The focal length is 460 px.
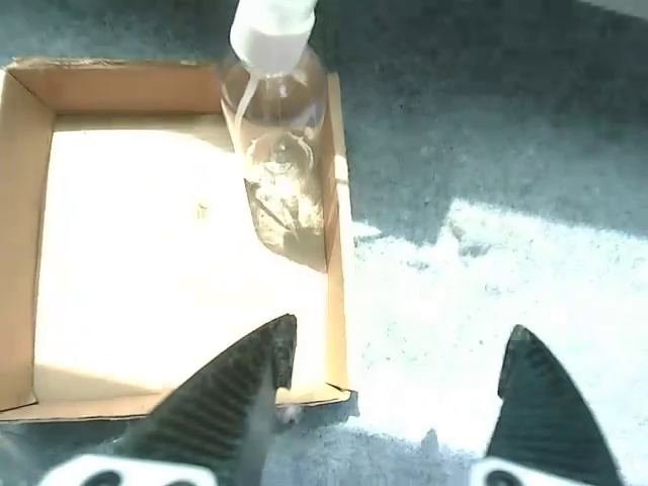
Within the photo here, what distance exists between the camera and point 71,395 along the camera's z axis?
212mm

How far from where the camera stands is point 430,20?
28.5 centimetres

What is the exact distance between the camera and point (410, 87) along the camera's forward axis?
0.891ft

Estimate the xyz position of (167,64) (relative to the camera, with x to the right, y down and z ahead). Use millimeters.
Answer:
(-79, -85, 216)

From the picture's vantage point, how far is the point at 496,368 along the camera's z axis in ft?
0.78

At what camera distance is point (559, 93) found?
0.28 metres

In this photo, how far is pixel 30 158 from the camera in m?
0.22

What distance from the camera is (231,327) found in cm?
22.6

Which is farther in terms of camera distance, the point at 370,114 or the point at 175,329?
the point at 370,114

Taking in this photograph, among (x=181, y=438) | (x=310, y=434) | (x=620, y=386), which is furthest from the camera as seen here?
(x=620, y=386)

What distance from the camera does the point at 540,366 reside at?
0.11 m

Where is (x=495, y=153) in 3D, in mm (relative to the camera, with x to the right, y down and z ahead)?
(94, -53, 267)

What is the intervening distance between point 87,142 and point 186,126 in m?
0.05

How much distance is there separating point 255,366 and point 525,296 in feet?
0.61

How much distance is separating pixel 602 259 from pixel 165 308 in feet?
0.78

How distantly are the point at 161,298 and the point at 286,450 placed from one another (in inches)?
3.75

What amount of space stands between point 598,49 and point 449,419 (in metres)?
0.25

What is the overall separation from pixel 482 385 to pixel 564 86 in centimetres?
18.9

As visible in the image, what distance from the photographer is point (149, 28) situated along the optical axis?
26.2cm

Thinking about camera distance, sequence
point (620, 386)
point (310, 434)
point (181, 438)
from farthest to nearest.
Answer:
point (620, 386)
point (310, 434)
point (181, 438)

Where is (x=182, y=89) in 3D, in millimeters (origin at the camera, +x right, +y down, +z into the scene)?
(-77, -78, 232)

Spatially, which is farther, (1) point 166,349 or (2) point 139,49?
(2) point 139,49

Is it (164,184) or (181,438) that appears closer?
(181,438)
